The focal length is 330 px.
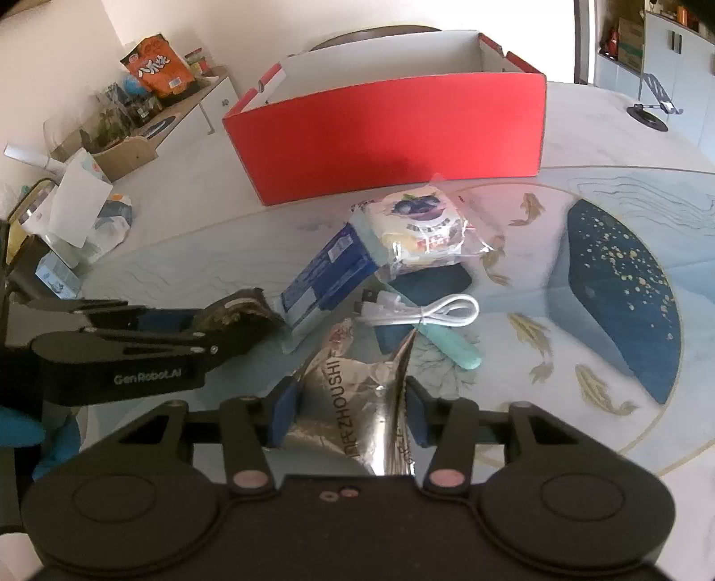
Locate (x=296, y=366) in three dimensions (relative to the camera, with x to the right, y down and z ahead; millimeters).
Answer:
(-36, 41, 216)

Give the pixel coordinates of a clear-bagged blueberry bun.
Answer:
[420, 227]

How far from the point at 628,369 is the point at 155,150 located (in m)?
0.812

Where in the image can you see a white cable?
[424, 313]

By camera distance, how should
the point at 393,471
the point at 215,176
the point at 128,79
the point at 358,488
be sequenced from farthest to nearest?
the point at 128,79, the point at 215,176, the point at 393,471, the point at 358,488

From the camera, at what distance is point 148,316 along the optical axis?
19.7 centimetres

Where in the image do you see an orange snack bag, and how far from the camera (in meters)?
(154, 65), 0.674 meters

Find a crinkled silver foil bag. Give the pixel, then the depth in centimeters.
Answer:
(353, 402), 12.5 centimeters

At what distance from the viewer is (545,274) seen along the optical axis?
0.209m

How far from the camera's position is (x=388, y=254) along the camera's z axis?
204 mm

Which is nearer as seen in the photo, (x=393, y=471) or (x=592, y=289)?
(x=393, y=471)

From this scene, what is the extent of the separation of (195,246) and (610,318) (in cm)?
38.2

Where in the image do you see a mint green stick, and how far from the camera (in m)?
(451, 344), 0.190 m

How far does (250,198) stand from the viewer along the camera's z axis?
13.81 inches

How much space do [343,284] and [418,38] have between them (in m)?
0.366

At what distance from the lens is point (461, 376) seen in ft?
0.606

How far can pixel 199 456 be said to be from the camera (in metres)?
0.188

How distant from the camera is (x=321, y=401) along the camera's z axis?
0.420 feet

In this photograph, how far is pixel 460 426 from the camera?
7.7cm

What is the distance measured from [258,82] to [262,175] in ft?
0.420

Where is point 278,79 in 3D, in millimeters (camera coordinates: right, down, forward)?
(-92, -287, 347)

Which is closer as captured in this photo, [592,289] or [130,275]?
[592,289]

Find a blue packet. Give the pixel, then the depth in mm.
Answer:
[326,273], 208 mm
